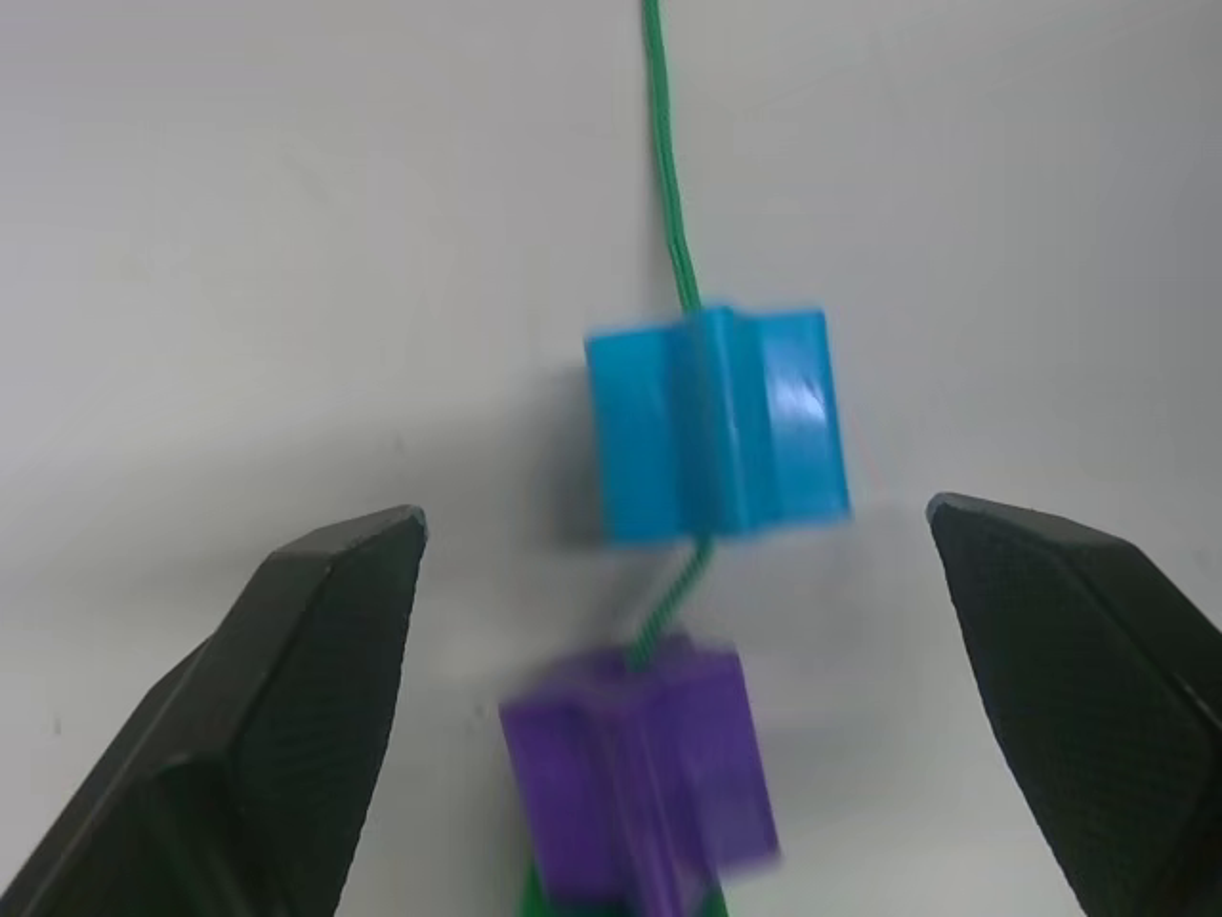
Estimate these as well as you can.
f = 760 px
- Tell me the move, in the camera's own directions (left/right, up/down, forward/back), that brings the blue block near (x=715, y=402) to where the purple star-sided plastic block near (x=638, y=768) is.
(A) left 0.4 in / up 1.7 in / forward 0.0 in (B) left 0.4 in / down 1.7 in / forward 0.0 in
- B
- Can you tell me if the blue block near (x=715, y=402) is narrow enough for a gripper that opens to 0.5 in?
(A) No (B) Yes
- A
